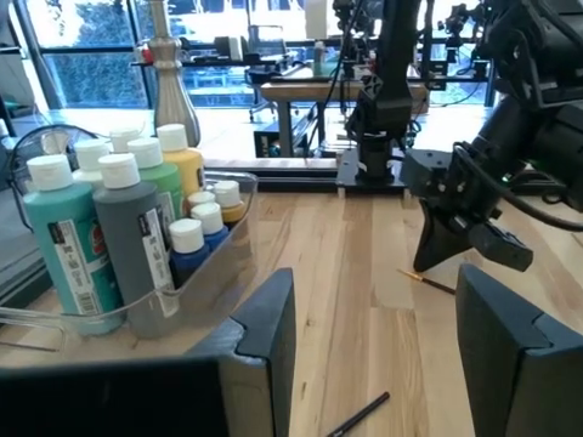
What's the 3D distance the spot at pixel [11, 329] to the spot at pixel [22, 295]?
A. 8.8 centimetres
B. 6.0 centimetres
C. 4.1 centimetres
C
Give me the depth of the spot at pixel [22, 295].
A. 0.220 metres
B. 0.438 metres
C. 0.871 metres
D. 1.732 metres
B
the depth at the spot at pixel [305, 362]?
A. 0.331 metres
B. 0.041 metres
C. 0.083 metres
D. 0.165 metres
A
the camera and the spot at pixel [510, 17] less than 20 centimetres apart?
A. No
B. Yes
A
